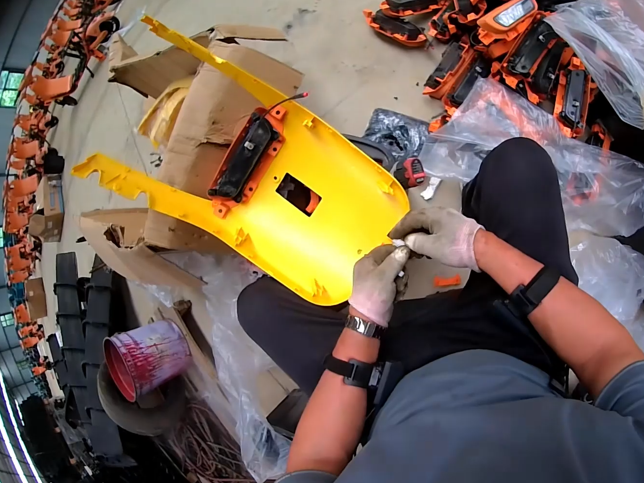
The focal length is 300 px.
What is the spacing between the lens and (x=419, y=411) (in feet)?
0.844

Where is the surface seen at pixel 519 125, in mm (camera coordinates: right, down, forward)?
(490, -311, 599)

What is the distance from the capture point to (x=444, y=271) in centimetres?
79.5

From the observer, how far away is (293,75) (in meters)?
0.638

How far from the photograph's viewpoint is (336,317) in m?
0.536

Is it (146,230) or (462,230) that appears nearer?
(462,230)

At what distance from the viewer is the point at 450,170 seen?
725 mm

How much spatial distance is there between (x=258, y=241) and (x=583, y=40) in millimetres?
909

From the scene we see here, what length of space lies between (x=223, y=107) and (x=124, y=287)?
159.0 cm

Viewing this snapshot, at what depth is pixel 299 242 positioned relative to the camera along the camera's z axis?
0.607 meters

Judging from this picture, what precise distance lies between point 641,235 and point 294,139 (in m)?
0.886

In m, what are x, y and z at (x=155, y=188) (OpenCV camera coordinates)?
(-0.351, -0.110, 0.544)

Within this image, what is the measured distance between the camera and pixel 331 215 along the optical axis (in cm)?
59.1

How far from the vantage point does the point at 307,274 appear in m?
0.582

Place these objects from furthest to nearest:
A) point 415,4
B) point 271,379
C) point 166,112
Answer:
point 271,379 → point 166,112 → point 415,4

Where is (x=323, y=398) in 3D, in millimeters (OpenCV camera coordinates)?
(-5, 206, 355)

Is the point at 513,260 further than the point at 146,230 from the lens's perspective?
No

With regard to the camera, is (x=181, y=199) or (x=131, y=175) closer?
(x=131, y=175)

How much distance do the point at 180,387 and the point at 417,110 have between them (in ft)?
5.201

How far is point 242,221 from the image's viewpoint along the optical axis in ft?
2.115

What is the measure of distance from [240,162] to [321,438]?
51.5cm

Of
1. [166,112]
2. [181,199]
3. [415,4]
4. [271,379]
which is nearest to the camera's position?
[181,199]

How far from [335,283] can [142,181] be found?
452 millimetres
